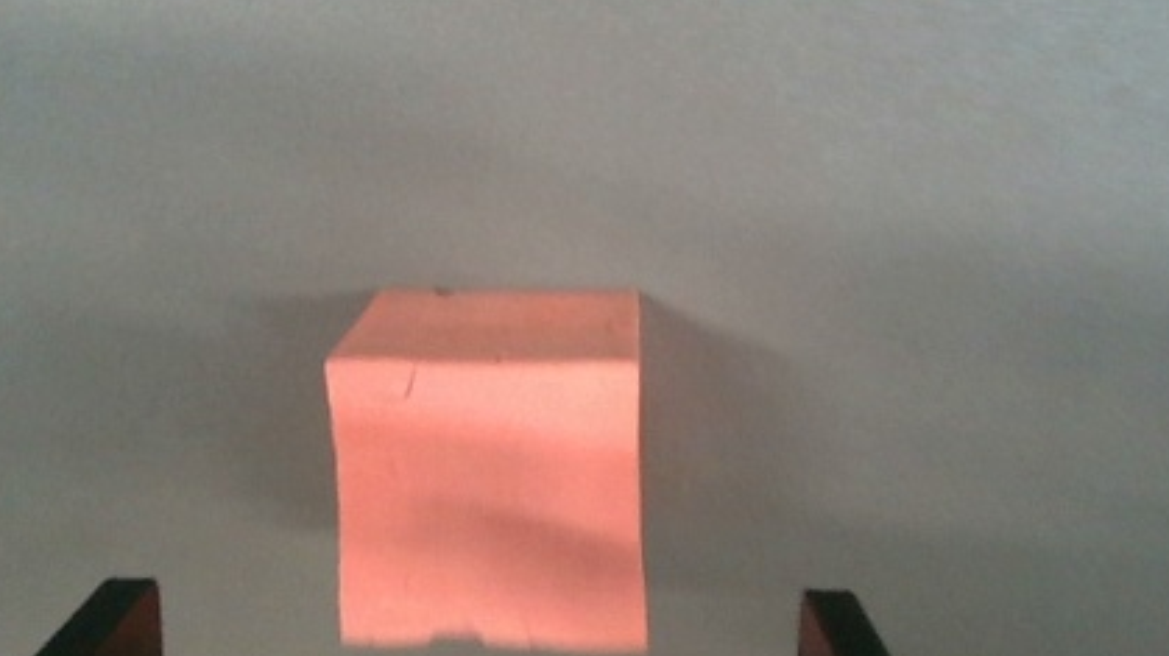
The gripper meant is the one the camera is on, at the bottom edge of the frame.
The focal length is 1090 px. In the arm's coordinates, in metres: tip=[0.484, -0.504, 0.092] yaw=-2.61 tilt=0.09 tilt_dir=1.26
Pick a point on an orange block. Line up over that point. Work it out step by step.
Orange block: pixel (481, 408)
Spot straight below the gripper: (511, 529)
Gap right in the picture ≈ -0.006 m
Gap up in the picture ≈ 0.024 m
Picture right, in the arm's axes = (cos(yaw), sin(yaw)) = (cos(-2.61), sin(-2.61)) = (-0.862, -0.507)
Picture up, in the arm's axes = (-sin(yaw), cos(yaw)) = (0.507, -0.862)
Move = gap right × picture right + gap up × picture up = -0.006 × (-0.862, -0.507) + 0.024 × (0.507, -0.862) = (0.017, -0.018) m
Target = tip + move = (0.484, -0.504) + (0.017, -0.018) = (0.501, -0.522) m
Distance to move = √(0.017² + (-0.018)²) = 0.025 m
Lined up before moving (within 0.02 m)? 0.025 ≥ 0.02, so no
